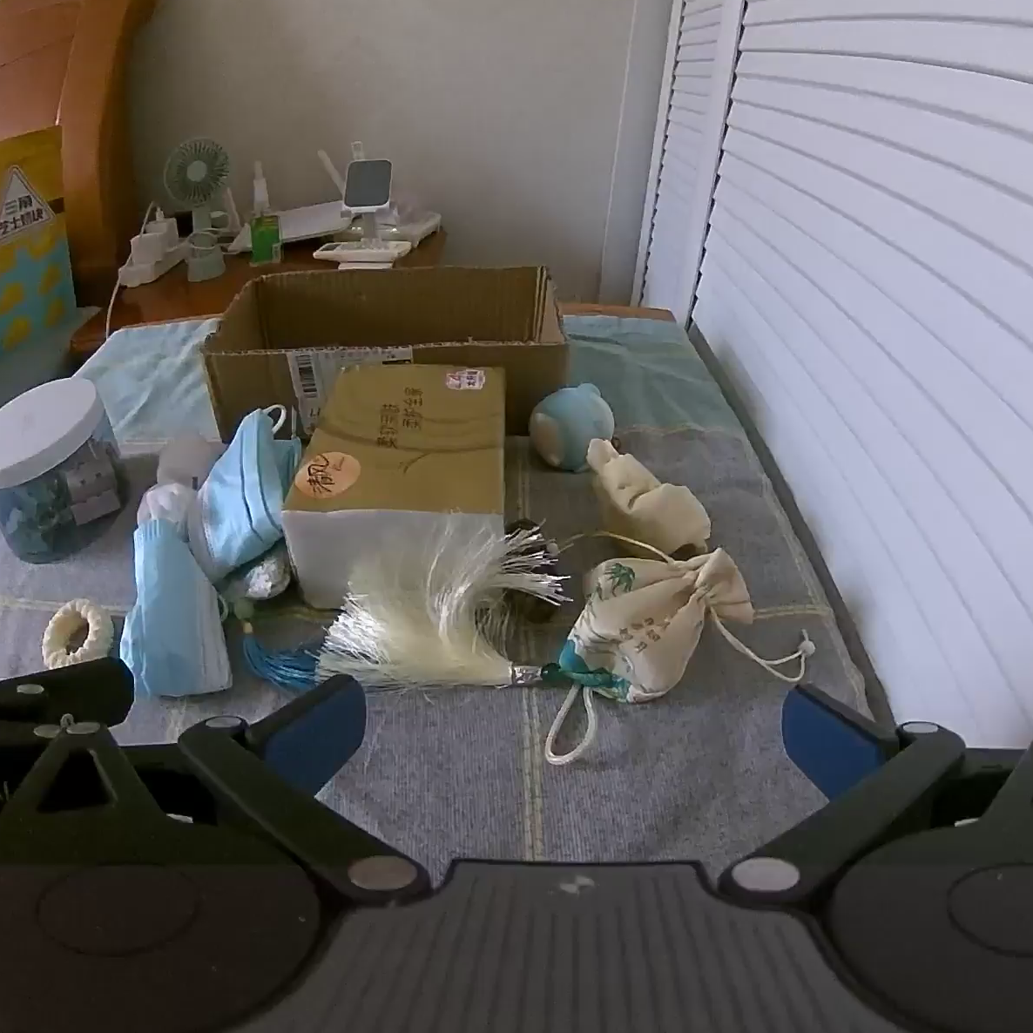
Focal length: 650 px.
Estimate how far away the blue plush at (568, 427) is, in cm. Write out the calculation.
True size ≈ 5.1 cm
Edge pixels: (542, 458), (600, 391)
Size in the image = √((600 - 542)² + (458 - 391)²) = 89 px
Distance from the camera = focal length · true size / size in the image = 650 · 5.1 / 89 = 37.2 cm
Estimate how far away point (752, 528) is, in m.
0.352
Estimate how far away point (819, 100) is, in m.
0.323
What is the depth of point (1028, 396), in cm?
19.1
